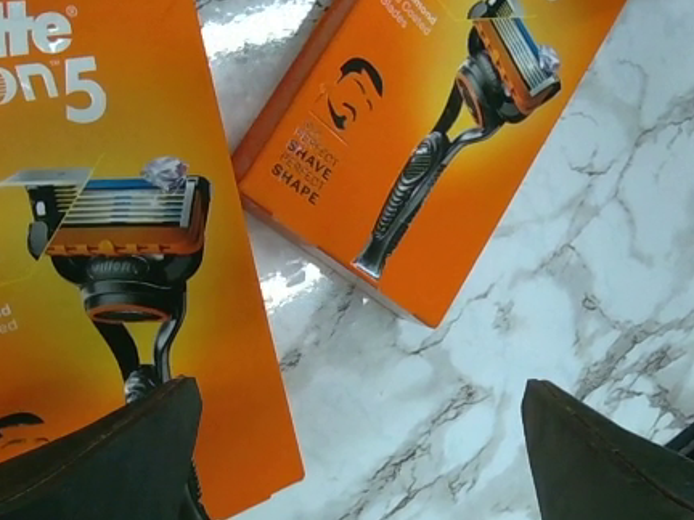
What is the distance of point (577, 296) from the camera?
32.6cm

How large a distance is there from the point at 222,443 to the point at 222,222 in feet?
0.250

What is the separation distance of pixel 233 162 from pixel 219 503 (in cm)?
11.8

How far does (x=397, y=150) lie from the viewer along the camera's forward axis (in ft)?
0.771

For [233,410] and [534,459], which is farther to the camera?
[233,410]

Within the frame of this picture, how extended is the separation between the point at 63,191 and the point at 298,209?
0.072 metres

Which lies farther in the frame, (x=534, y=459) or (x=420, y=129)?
(x=420, y=129)

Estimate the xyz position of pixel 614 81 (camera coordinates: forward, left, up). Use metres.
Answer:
(0.317, -0.135, 0.090)

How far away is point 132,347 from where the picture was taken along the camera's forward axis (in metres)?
0.199

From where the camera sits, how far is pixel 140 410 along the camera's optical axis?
0.402ft

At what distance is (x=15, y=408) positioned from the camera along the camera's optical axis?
18.5cm

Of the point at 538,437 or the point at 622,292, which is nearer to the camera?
the point at 538,437

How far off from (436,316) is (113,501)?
0.558 feet

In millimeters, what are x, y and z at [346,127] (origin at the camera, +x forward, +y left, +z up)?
(224, 0, 46)

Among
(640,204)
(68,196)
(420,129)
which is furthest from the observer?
(640,204)

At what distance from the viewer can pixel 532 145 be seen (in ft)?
0.875

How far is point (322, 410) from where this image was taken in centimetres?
26.2

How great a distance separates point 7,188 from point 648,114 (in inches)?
11.90

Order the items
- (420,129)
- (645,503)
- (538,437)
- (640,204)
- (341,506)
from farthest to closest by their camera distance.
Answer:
(640,204)
(341,506)
(420,129)
(538,437)
(645,503)

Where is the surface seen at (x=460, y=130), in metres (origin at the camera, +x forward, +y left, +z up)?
(0.248, -0.044, 0.050)

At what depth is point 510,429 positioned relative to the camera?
31.5 centimetres

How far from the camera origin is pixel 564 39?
0.267m

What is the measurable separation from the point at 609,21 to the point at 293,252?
0.173 m
